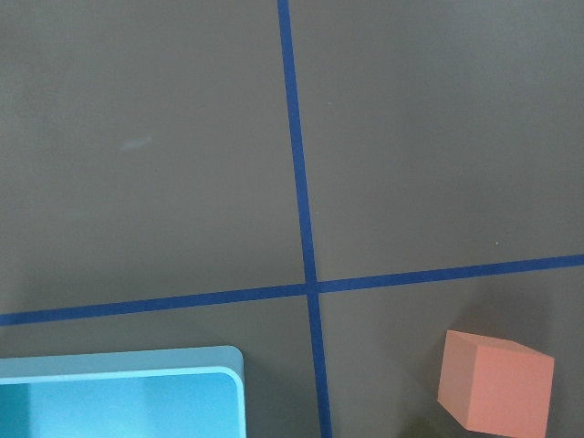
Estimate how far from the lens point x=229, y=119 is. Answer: I'd estimate 13.6 inches.
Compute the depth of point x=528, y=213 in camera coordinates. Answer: Its depth is about 13.9 inches.
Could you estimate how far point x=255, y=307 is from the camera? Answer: Looks like 13.4 inches.
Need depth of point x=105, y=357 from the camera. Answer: Its depth is about 12.7 inches.
